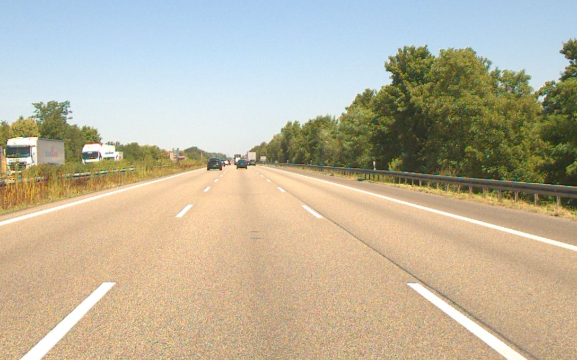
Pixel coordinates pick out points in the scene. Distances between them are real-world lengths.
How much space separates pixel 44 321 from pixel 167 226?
36.2 ft

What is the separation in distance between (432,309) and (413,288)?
1.31 metres

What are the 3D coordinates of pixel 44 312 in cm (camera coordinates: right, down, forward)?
(-244, 126, 853)

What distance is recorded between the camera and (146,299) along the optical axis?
931cm

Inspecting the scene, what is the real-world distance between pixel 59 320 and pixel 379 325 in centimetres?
301

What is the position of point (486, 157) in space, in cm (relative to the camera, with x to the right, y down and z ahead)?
(1037, -113, 4532)

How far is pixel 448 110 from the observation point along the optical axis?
51.2m

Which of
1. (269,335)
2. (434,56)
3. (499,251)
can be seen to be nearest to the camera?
(269,335)

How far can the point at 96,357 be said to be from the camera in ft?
21.7

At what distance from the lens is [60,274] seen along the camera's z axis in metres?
11.2

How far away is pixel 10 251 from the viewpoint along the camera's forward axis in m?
14.1

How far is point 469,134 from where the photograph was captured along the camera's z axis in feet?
170

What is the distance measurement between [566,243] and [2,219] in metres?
13.2

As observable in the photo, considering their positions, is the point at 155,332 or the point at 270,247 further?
the point at 270,247

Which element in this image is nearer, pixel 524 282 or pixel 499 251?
pixel 524 282

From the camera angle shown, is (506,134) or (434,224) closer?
(434,224)

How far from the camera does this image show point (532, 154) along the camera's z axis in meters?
46.9

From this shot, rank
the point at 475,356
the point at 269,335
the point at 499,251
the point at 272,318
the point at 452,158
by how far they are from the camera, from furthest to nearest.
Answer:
the point at 452,158, the point at 499,251, the point at 272,318, the point at 269,335, the point at 475,356

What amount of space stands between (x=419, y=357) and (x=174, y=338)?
2051 millimetres

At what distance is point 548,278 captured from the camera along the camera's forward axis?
1132cm

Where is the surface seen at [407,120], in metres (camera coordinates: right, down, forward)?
(8.20, -3.95, 59.49)

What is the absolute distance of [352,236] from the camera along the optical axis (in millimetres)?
17110

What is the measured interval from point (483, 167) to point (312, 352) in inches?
1574
